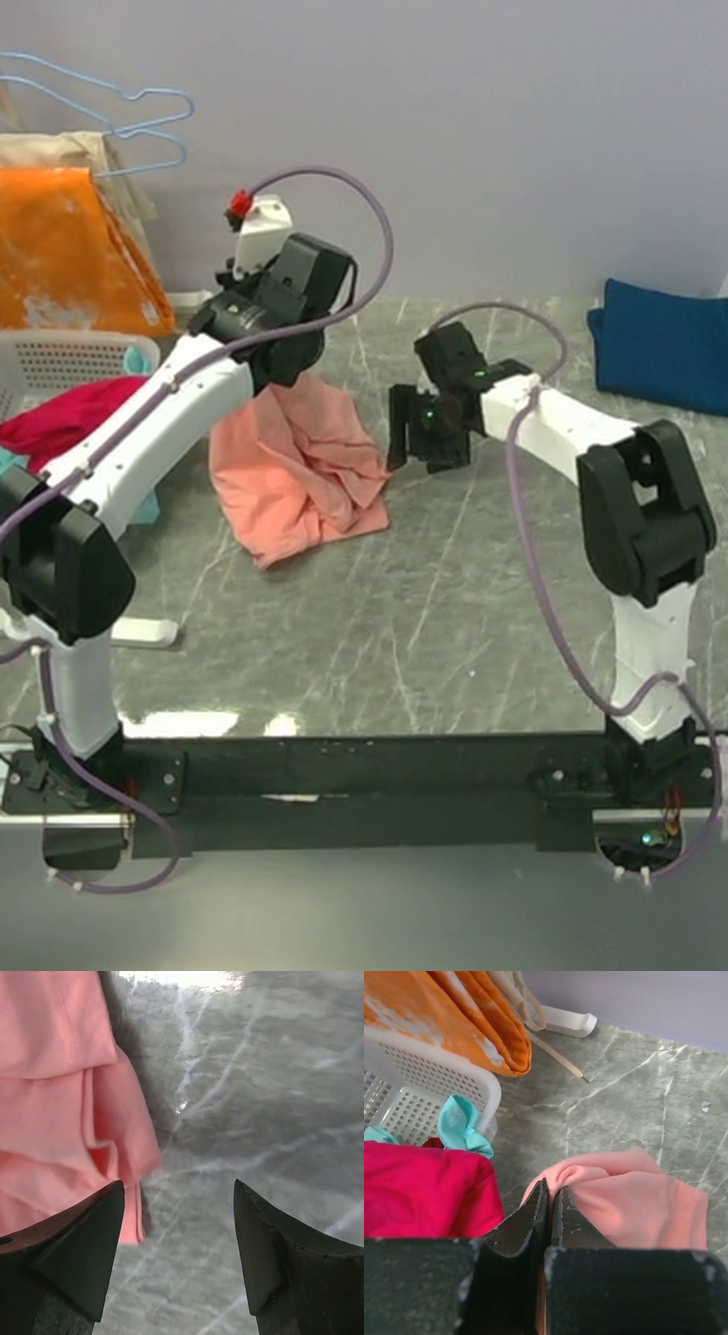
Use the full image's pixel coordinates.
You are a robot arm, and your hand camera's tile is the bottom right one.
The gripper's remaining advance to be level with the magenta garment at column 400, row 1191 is 59 mm.
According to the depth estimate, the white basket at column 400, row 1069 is 444 mm from the camera.
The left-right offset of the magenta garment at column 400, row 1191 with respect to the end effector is 143 mm to the left.
